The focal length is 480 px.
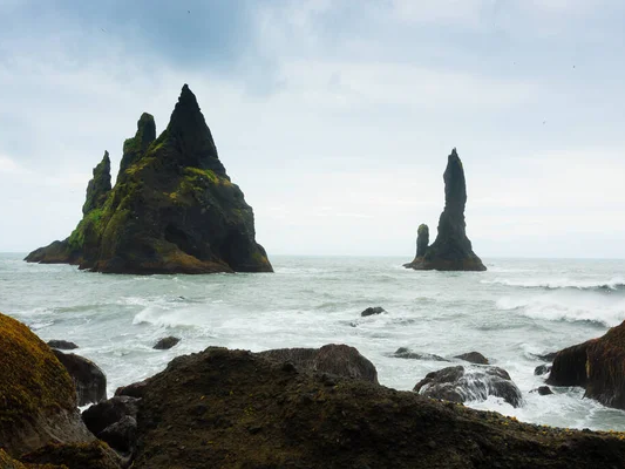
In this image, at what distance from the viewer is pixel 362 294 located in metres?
36.5

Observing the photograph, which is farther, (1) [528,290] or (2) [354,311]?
(1) [528,290]

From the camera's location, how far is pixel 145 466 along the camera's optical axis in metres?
3.59

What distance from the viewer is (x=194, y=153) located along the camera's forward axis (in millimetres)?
78970

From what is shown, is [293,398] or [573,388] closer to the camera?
[293,398]

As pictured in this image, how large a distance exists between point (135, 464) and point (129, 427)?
6.81 ft

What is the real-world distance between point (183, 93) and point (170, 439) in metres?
81.8

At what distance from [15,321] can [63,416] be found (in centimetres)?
132

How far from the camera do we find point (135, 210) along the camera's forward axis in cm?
6395

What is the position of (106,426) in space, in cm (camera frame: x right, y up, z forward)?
(-275, -255, 641)

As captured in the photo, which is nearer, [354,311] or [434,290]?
[354,311]

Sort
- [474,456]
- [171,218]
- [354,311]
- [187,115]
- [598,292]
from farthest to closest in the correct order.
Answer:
[187,115]
[171,218]
[598,292]
[354,311]
[474,456]

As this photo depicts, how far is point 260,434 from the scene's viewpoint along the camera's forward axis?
3.72m

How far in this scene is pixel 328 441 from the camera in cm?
345

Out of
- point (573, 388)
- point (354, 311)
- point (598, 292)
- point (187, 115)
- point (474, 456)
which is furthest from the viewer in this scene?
point (187, 115)

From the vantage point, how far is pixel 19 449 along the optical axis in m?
3.94

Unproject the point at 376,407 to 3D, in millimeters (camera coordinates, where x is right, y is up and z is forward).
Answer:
(484, -1298, 3591)

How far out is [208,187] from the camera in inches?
2854

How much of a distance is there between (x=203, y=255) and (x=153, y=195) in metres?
10.7

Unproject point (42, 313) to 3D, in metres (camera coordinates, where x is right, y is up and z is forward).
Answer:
(-13.05, -3.83, 23.33)

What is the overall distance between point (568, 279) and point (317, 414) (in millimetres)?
65280

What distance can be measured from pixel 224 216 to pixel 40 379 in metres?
66.6

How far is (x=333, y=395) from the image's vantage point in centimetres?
378
